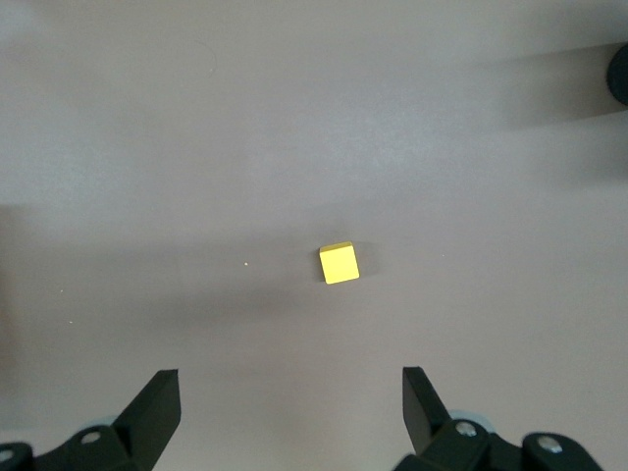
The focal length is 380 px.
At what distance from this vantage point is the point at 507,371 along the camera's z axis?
2.012 feet

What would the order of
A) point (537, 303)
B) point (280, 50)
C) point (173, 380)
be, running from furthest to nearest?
point (537, 303) > point (280, 50) > point (173, 380)

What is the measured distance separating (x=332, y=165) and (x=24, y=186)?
493 mm

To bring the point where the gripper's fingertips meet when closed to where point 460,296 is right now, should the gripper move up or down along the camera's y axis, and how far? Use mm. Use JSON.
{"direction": "down", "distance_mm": 35}

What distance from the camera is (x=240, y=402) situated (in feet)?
2.10

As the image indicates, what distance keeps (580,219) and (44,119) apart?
2.761 feet

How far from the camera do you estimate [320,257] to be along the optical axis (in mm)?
554

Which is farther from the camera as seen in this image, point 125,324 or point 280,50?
point 125,324

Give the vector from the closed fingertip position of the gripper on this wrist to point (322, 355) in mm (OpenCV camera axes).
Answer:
(20, 135, 459)

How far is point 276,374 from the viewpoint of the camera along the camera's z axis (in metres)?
0.63

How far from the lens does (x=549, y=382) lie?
0.61 metres

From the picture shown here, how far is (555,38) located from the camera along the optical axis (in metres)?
0.54

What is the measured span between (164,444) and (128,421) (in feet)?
0.09

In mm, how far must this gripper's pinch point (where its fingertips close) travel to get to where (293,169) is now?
450

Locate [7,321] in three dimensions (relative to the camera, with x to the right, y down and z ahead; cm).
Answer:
(-52.1, 14.2, 63.4)

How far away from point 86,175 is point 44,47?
19.7 centimetres

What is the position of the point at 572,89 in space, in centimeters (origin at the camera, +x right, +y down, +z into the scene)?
(37.5, -21.6, 55.0)

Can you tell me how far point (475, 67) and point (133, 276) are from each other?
2.030 feet

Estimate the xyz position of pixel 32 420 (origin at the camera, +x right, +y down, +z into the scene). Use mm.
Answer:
(-496, 321, 658)

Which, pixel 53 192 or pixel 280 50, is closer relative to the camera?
pixel 280 50

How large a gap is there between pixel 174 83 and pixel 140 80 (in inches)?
2.04

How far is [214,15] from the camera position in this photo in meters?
0.56

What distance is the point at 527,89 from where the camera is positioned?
0.55m

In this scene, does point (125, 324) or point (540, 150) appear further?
point (125, 324)

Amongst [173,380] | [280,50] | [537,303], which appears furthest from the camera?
[537,303]

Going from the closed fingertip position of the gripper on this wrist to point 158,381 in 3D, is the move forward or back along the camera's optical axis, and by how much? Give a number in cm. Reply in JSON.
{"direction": "back", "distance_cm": 2.1}

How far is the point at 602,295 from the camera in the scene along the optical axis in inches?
23.25
